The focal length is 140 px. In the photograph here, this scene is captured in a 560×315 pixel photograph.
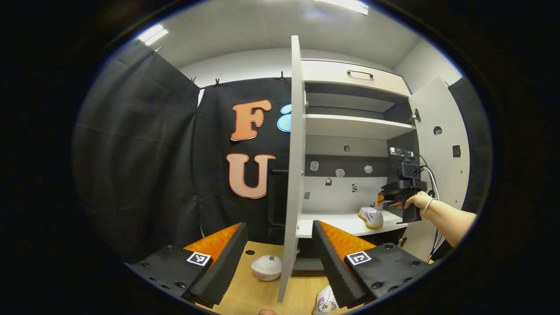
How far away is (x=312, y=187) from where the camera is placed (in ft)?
2.11

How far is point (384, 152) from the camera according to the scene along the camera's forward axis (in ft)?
2.01

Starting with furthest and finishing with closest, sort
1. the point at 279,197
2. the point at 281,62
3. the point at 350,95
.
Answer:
the point at 281,62 → the point at 279,197 → the point at 350,95

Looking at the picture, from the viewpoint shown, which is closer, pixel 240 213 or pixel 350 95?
pixel 350 95

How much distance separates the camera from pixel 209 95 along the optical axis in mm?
902

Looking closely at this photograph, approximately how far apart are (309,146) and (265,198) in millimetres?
400

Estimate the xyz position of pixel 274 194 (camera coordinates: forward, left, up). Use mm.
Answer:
(739, 24, -213)

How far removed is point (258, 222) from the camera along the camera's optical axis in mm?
755

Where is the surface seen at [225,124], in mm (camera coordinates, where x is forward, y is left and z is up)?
(844, 354, 265)

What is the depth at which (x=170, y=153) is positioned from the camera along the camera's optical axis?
67.0 centimetres

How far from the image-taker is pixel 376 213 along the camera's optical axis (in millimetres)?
380

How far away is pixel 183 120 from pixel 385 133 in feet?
3.92

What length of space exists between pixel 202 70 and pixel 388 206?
7.095 ft

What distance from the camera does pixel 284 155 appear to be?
0.77 m

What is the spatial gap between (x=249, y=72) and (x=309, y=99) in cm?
83.0

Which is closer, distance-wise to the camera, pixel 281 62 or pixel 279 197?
pixel 279 197

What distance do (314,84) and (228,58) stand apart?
1359 mm

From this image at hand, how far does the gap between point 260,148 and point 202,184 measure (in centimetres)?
48.7

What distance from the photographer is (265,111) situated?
0.82 metres

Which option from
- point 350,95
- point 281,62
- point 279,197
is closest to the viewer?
point 350,95

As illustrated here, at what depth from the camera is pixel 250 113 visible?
2.747 ft

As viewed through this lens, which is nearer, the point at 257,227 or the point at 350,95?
the point at 350,95

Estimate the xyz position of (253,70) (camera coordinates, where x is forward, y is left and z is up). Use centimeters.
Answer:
(103.0, 23.9, 94.2)
